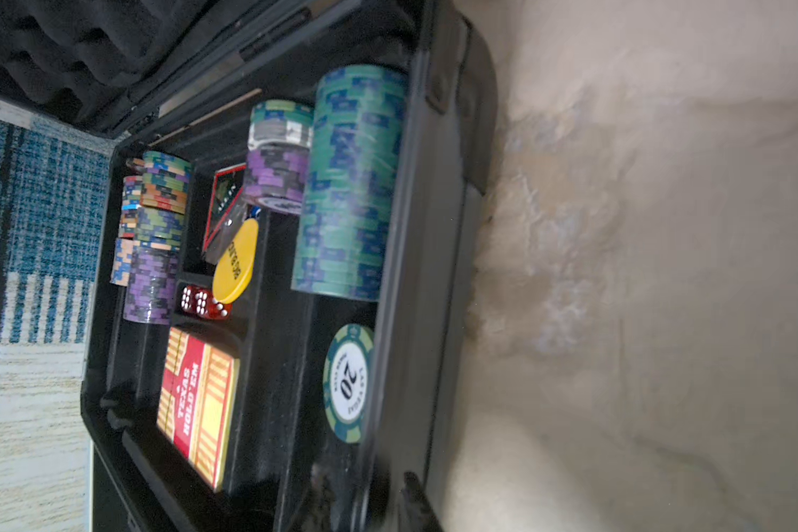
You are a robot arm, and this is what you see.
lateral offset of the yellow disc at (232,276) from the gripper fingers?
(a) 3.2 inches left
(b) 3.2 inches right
a
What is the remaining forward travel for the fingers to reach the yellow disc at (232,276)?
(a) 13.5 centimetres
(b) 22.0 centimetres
a
